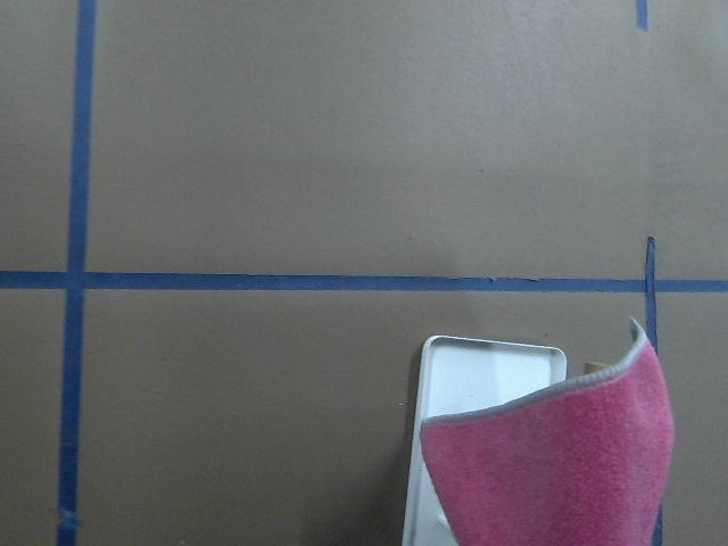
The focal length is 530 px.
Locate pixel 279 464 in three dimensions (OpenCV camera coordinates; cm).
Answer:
(-5.3, 11.7, 32.9)

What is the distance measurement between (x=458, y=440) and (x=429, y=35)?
27.2 centimetres

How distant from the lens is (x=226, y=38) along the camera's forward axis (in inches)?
13.21

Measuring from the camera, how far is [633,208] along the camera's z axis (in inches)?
16.02

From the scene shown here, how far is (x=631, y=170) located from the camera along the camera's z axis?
40.8 cm

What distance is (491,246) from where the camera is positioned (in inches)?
14.75

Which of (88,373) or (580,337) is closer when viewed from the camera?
(88,373)

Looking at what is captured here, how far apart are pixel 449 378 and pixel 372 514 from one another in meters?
0.102

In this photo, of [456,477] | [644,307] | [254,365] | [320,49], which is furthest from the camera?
[644,307]

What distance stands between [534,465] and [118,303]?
9.59 inches

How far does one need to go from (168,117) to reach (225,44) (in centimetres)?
6.0

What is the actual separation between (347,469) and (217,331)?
121 mm

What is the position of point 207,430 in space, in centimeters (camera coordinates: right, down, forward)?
(-9.5, 9.3, 31.9)

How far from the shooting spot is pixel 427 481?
1.153 ft

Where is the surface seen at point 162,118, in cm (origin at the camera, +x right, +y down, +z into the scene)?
(-12.3, -9.6, 32.3)

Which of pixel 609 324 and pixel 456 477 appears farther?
pixel 609 324

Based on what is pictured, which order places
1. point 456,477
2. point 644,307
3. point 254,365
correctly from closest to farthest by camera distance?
point 456,477 < point 254,365 < point 644,307

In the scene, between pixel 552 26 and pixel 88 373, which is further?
pixel 552 26

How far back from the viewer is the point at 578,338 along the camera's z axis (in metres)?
0.388

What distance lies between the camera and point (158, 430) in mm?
312

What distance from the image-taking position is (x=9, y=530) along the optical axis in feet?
0.951

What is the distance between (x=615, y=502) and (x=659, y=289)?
0.771 ft

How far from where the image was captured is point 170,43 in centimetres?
32.7
